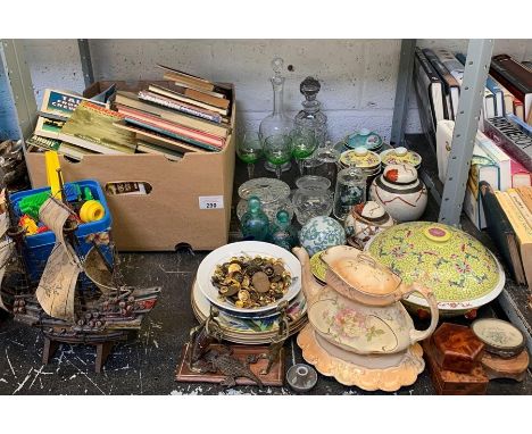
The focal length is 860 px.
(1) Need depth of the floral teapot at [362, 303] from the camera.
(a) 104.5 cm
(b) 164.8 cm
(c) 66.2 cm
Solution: b
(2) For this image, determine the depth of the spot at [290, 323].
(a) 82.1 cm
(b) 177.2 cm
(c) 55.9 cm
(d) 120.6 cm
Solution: b
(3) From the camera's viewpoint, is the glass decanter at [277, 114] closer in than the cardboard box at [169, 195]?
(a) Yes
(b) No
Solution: b
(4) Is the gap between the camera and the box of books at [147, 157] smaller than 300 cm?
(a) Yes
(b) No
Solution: a
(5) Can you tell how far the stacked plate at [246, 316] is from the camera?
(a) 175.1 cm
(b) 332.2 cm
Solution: a
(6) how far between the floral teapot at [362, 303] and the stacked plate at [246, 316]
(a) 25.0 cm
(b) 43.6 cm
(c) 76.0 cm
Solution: a
